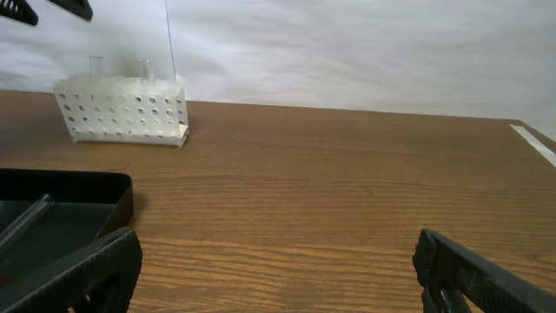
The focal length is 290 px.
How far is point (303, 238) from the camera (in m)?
0.319
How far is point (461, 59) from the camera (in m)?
0.573
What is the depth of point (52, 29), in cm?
54.8
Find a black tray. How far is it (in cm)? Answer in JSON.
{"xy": [91, 209], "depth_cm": 33.3}
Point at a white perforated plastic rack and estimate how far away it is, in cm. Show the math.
Position in the image: (118, 109)
Edge pixels: (57, 99), (185, 105)
Size in the image = sqrt((185 - 57)**2 + (105 - 99)**2) = 128 px
True size ~ 18.9 cm
Distance from the camera = focal length * true size / size in the image = 290 * 18.9 / 128 = 42.8 cm
